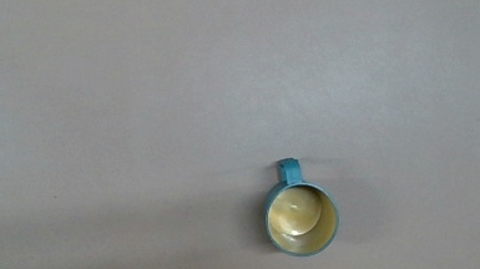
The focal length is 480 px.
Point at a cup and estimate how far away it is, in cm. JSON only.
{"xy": [302, 217], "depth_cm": 62.1}
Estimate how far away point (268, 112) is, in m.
0.622
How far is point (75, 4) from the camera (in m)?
0.621
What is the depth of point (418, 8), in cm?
61.1
